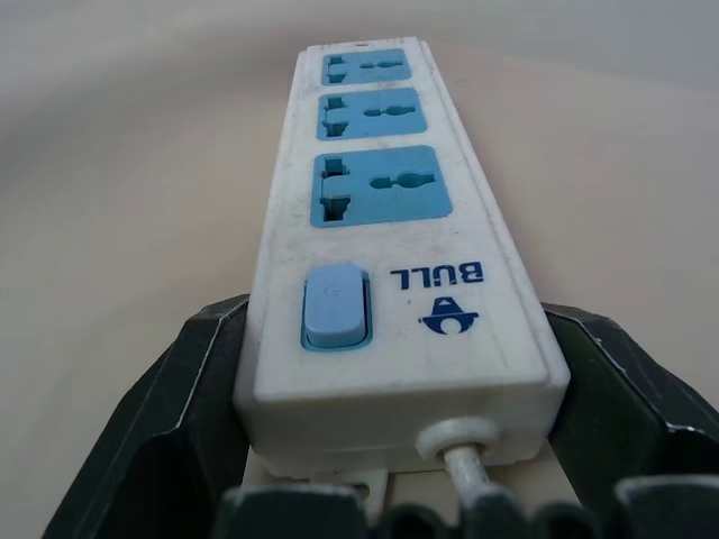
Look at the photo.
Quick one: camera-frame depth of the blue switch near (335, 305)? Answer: Approximately 76 millimetres
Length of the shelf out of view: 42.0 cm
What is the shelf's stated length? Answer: 42.0 cm
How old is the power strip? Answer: Can't tell from the photo.
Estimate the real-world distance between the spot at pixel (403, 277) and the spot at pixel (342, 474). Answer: Approximately 40 millimetres
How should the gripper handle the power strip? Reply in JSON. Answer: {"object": "power strip", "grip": "hold firmly by the long sides of the casing", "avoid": ["pulling on the cord", "pressing the switch", "poking into the sockets"]}
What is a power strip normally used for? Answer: It is used to plug several electrical devices into one wall outlet.
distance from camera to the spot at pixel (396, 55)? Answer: Approximately 166 millimetres
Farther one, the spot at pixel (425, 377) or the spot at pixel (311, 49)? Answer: The spot at pixel (311, 49)
